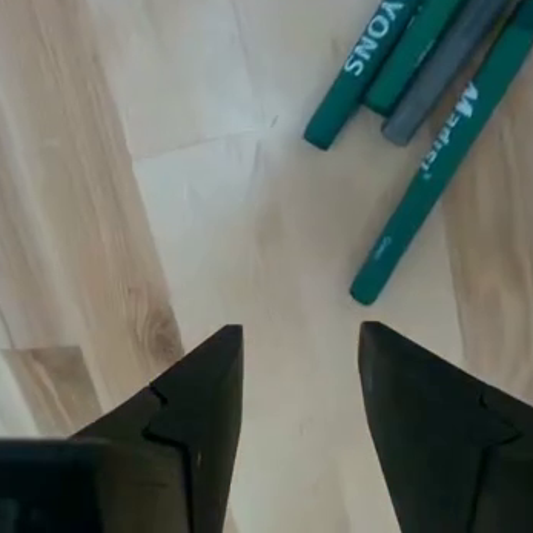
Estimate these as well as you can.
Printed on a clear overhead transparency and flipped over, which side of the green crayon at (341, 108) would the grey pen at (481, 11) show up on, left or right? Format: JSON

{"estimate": "left"}

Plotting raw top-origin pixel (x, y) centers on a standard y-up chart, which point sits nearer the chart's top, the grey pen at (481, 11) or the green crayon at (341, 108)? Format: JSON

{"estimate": "the green crayon"}

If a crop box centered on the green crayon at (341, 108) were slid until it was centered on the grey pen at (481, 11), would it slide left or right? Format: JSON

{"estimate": "right"}

